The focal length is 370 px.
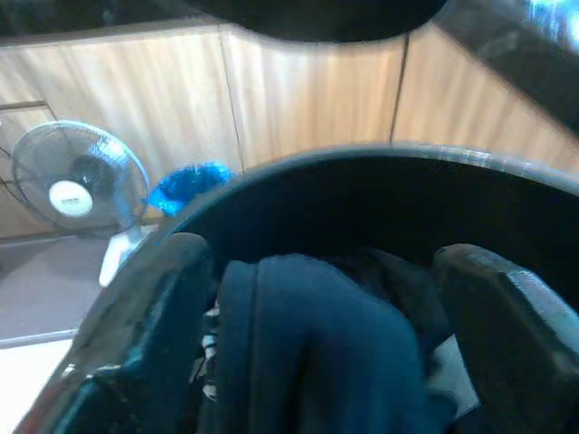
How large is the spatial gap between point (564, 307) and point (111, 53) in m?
0.984

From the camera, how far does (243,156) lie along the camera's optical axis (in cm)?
98.2

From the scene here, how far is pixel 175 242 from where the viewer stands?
8.7 centimetres

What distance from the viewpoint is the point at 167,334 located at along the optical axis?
68 millimetres

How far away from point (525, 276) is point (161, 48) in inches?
36.91

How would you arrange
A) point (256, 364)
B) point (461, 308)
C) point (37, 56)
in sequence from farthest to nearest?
point (37, 56), point (256, 364), point (461, 308)

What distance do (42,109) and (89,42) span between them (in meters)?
0.195

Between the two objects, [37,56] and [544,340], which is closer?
[544,340]

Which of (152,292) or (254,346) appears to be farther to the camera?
(254,346)

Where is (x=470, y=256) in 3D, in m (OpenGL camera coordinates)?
(0.044, -0.010, -0.091)

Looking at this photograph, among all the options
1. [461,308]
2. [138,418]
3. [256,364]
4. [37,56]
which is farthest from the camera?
[37,56]

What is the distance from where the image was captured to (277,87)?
89.6 cm

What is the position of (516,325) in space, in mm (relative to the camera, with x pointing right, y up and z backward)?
(41, -20, -67)

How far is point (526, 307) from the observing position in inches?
2.64

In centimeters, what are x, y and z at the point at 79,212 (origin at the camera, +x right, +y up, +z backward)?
(-52.0, 1.0, -89.4)

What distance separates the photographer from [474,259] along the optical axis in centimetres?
8.8

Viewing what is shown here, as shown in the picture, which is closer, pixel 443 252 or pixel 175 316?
pixel 175 316

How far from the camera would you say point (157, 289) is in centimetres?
6.9

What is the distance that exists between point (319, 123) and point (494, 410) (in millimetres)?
917

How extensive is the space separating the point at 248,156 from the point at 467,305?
0.930m

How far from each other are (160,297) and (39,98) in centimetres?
100.9

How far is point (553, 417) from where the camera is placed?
6.0 centimetres

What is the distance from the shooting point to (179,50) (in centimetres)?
85.3
